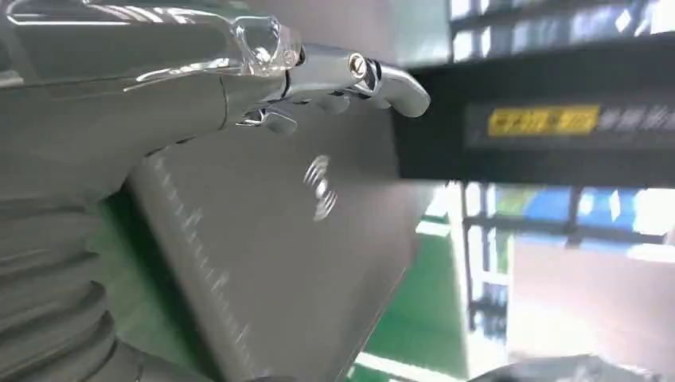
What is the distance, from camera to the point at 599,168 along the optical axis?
313mm

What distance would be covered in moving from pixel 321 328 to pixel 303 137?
18.0cm

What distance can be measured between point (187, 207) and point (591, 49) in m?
0.338

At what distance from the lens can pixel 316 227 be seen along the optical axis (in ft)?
1.045

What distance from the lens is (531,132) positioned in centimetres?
33.9

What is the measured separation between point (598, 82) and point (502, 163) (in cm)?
11.1

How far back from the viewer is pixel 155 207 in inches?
7.70

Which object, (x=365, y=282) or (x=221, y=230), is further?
(x=365, y=282)

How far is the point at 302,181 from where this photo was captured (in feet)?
0.984

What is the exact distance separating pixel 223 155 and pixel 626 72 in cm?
32.3

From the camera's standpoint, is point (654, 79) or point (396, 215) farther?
point (396, 215)

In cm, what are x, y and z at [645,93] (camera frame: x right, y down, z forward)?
(24.2, -8.4, 27.4)

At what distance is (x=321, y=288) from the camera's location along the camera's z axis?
326 millimetres

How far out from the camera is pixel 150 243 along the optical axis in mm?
203

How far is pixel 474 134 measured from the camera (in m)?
0.375

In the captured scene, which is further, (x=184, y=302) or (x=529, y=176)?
(x=529, y=176)

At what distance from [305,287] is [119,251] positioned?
14.9cm

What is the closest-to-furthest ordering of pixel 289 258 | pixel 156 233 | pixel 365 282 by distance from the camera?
pixel 156 233
pixel 289 258
pixel 365 282

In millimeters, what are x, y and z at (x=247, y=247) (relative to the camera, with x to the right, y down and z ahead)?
(-71, 37, 250)

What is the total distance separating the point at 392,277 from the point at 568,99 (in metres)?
0.283

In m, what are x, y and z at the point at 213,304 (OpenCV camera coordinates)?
(-0.087, 0.071, 0.225)

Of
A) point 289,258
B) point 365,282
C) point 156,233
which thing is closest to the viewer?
point 156,233

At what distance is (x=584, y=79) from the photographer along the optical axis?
295mm
